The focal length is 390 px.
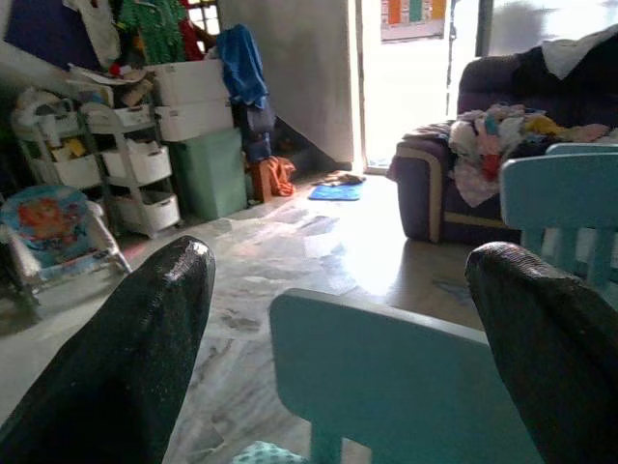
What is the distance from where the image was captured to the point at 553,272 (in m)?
0.08

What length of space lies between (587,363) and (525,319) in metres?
0.01

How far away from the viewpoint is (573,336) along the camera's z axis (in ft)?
0.21

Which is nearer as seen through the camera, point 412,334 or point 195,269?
point 195,269

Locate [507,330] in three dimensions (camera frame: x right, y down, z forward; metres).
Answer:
(0.043, 0.022, 0.085)

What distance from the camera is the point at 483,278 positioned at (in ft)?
0.31

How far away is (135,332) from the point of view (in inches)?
2.50

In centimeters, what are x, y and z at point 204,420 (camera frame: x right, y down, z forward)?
(-31.1, 57.3, 116.4)

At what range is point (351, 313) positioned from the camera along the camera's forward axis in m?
0.49

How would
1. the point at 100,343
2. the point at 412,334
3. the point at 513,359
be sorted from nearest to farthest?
the point at 100,343 < the point at 513,359 < the point at 412,334

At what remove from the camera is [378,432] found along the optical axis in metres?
0.51

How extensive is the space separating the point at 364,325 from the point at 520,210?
77.5 centimetres

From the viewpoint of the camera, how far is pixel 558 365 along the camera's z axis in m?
0.07

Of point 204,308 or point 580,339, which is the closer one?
point 580,339

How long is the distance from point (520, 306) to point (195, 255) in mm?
71

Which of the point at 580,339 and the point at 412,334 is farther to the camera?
the point at 412,334

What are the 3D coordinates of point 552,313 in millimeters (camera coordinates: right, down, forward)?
(43, 15, 69)

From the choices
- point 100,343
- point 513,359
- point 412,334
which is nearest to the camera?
point 100,343

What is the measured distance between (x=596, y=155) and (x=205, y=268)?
117.8 cm

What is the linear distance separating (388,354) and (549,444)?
1.370ft

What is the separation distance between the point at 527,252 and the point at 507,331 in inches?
0.72

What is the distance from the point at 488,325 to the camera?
95mm

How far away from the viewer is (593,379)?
0.06 m
